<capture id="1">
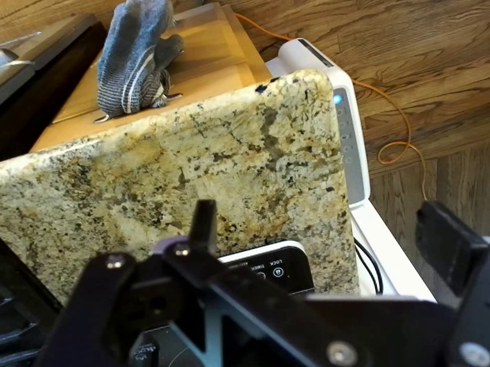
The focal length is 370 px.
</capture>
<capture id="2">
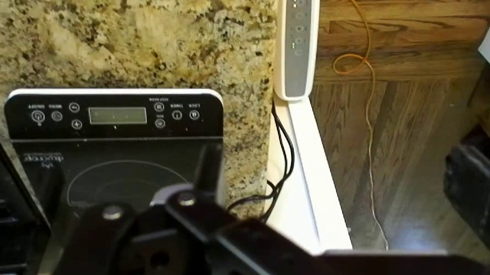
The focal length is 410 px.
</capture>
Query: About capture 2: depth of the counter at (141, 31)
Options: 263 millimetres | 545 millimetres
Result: 545 millimetres
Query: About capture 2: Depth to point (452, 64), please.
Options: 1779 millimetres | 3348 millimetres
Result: 1779 millimetres
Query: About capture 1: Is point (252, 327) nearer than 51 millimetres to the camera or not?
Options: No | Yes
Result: No
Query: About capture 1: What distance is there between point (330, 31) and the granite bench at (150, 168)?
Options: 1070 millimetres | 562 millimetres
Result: 1070 millimetres
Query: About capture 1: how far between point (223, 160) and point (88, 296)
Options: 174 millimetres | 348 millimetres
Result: 348 millimetres
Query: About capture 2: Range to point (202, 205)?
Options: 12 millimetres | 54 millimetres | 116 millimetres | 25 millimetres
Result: 116 millimetres
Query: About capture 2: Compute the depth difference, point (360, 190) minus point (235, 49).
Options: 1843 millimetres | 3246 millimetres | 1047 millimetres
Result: 1843 millimetres
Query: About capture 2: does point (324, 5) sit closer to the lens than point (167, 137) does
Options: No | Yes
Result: No
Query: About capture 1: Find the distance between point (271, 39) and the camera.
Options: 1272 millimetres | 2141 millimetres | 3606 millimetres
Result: 1272 millimetres
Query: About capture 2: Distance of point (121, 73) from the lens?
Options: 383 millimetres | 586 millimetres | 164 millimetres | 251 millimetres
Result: 586 millimetres
